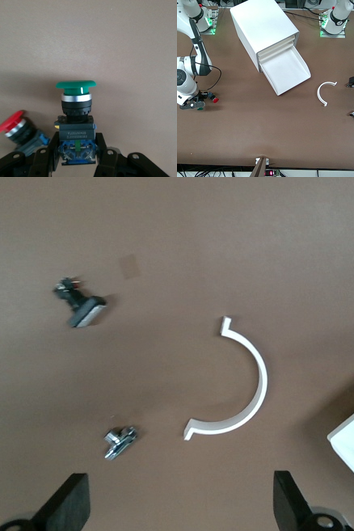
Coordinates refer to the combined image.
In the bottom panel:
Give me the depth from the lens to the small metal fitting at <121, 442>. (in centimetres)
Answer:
48.2
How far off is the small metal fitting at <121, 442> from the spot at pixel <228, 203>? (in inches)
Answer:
14.7
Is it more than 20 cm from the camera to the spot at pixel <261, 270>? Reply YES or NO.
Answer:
YES
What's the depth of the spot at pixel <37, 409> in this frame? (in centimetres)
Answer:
49.0
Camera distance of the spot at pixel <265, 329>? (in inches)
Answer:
17.5
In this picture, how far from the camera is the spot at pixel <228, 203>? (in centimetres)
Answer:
40.8
